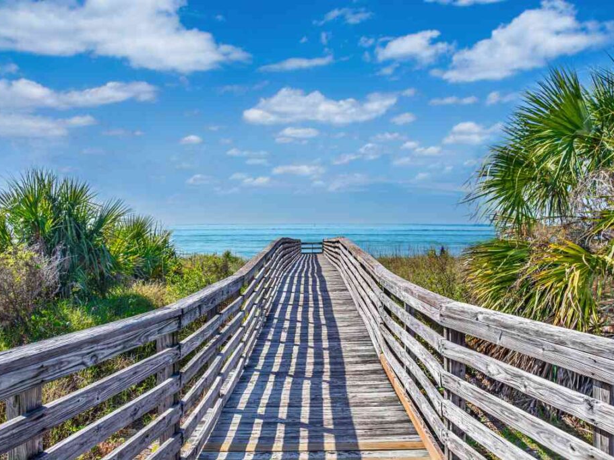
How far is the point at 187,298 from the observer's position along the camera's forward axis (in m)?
3.91

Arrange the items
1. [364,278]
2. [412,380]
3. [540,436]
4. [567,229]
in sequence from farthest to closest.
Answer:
[364,278], [567,229], [412,380], [540,436]

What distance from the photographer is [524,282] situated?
19.0ft

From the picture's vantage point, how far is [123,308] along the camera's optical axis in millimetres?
9619

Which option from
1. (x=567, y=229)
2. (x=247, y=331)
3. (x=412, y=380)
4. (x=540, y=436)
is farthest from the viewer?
(x=247, y=331)

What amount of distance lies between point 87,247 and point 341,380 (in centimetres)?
701

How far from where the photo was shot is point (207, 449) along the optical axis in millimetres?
4022

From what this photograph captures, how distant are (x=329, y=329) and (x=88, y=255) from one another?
547cm

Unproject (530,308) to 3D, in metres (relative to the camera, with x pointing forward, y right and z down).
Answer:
(5.63, 2.71, 0.95)

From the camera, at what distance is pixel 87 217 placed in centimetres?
1065

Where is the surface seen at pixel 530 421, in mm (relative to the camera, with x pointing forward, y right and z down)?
(2452, 1177, 1013)

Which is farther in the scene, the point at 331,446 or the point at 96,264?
the point at 96,264

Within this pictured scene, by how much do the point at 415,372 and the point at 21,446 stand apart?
10.8 ft

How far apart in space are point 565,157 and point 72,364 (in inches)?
232

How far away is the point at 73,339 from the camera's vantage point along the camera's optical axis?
2199 millimetres

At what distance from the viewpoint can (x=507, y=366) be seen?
8.75ft

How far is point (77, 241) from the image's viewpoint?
1018cm

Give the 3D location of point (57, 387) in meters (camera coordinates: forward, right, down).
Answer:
(5.67, -2.98, 1.88)

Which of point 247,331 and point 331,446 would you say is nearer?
point 331,446

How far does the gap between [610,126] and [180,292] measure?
27.8ft

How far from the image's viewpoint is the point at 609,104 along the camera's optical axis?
5878mm

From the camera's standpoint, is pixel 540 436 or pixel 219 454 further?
pixel 219 454

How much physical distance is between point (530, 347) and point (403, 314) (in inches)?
94.7
